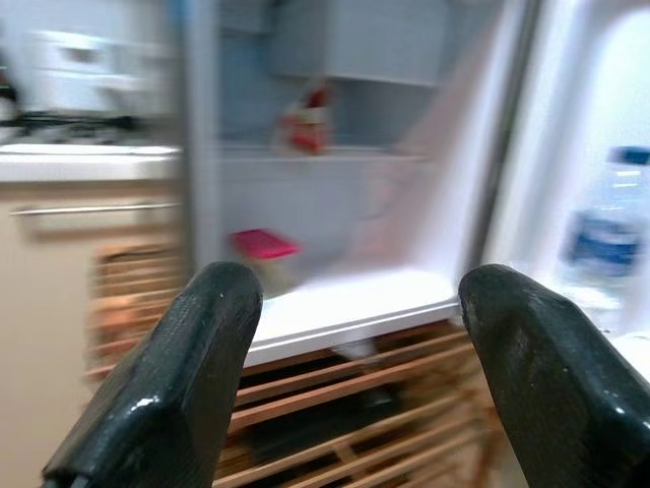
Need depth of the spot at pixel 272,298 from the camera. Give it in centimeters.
53.2 centimeters.
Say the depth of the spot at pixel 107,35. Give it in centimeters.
Estimated at 92.6 centimeters.
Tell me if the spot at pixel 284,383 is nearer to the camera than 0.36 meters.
no
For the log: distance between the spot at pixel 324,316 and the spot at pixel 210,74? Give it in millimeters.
Just about 289 millimeters.
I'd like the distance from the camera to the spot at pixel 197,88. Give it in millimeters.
About 346 millimeters from the camera.
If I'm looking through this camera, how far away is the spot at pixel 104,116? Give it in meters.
The spot at pixel 104,116 sits about 0.989 meters away.
